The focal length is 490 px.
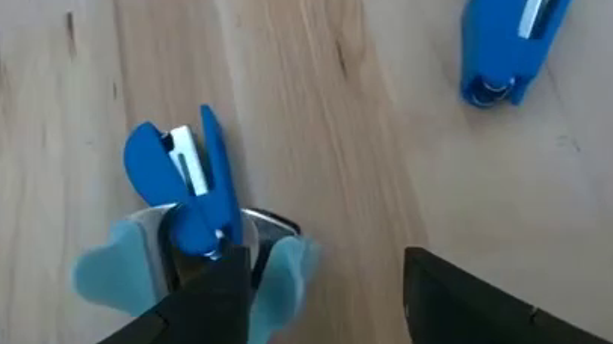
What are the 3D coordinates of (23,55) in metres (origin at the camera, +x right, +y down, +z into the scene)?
(-0.094, -0.039, 0.158)

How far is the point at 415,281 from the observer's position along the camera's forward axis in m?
0.097

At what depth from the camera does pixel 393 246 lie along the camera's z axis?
0.130 metres

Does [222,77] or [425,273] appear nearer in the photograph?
[425,273]

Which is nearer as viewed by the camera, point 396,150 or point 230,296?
point 230,296

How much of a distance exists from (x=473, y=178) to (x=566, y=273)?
32 mm

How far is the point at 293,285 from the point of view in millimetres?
110

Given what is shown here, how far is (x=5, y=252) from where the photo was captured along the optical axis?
0.464ft

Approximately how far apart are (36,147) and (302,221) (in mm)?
87

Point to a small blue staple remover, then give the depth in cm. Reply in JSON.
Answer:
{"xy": [181, 181], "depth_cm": 12.3}

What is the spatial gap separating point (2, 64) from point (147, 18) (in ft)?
0.170

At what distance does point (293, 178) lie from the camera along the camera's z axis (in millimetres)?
137

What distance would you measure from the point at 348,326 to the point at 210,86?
8.0cm

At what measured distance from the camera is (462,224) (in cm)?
12.9

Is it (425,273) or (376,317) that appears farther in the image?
(376,317)

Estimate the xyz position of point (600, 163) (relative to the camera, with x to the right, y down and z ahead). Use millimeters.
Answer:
(76, -2, 129)

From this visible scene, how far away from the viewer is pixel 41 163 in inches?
5.80

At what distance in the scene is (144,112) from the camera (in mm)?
148
